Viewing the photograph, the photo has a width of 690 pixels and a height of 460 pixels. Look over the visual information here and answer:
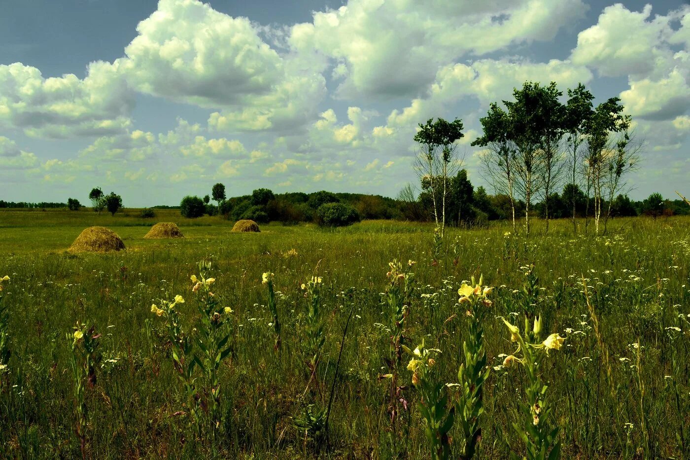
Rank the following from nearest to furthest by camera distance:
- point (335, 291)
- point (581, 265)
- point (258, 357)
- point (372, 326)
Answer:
point (258, 357) → point (372, 326) → point (335, 291) → point (581, 265)

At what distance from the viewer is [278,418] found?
9.57 ft

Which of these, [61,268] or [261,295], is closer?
[261,295]

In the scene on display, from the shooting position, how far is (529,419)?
4.19 ft

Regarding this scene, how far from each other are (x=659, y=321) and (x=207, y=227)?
5071 centimetres

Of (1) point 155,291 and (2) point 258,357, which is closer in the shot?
(2) point 258,357

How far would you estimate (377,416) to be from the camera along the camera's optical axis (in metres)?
2.83

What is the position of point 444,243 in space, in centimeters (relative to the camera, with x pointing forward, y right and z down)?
(1230, 337, 47)

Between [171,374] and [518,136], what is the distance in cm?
3041

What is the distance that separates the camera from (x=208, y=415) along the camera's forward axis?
253cm

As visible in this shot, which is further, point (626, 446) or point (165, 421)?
point (165, 421)

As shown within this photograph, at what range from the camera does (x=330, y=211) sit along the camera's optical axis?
51250mm

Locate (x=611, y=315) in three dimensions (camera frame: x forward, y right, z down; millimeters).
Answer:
(4949, 3641, 1163)

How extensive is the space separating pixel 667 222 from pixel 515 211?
28005 millimetres

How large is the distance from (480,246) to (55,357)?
10.9 meters

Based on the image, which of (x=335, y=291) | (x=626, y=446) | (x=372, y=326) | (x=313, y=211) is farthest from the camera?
(x=313, y=211)

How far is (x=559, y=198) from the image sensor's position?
53.3m

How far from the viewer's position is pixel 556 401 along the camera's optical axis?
2.96 meters

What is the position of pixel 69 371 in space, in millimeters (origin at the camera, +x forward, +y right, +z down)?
(3846, -2923, 1505)

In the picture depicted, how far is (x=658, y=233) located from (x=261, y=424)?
58.4ft

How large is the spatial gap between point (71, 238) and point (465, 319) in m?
33.9

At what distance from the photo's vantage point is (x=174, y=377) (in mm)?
3650

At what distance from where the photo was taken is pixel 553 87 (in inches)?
1109
